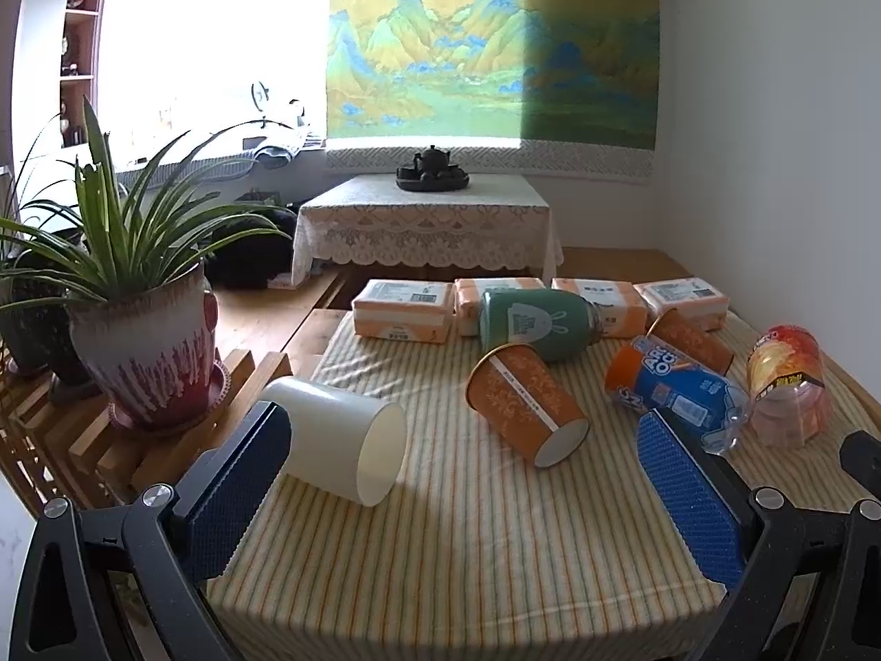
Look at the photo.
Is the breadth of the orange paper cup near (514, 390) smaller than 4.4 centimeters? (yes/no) no
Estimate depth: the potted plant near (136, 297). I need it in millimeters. 259
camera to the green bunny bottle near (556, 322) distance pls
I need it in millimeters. 405
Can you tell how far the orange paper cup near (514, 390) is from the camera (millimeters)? 304
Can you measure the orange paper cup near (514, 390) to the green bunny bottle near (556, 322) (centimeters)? 12.1
